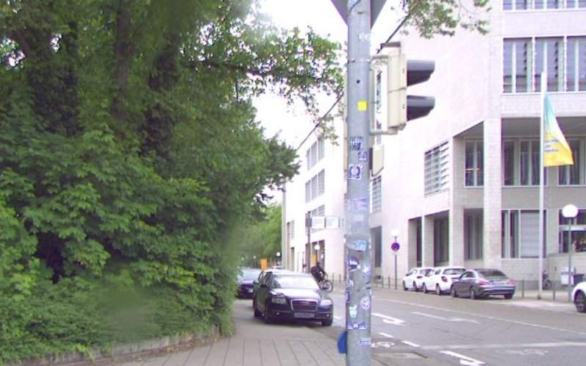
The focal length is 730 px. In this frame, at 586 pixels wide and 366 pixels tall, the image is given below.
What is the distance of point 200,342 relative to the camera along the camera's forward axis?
13.8 metres

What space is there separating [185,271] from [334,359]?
307 cm

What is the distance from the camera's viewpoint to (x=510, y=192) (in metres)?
47.5

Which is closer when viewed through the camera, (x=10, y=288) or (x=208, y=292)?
(x=10, y=288)

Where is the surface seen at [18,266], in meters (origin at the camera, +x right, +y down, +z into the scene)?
(-4.56, 1.30, 11.60)

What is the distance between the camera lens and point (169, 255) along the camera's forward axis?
13.0 meters

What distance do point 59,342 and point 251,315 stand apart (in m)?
13.6

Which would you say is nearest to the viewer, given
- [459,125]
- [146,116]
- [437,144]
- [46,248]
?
[46,248]

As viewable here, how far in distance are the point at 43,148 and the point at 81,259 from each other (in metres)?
1.95

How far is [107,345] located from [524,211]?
40288 millimetres

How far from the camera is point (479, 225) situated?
2029 inches

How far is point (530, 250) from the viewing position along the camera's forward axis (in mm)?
47590

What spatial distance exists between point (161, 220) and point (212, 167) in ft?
5.28

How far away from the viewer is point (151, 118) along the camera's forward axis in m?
15.4

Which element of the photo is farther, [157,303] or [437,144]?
[437,144]

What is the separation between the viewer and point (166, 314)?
1249cm

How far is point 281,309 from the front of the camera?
1996cm

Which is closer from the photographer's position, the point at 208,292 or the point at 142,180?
the point at 142,180

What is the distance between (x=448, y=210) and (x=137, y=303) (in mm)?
40221

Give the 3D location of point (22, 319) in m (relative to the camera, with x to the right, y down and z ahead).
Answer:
(-3.67, 1.76, 9.41)

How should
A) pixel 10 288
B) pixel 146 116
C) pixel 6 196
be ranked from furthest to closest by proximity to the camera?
pixel 146 116, pixel 6 196, pixel 10 288

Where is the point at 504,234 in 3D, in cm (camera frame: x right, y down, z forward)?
(1238, 312, 4780)

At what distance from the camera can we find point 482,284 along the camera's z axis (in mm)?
36353
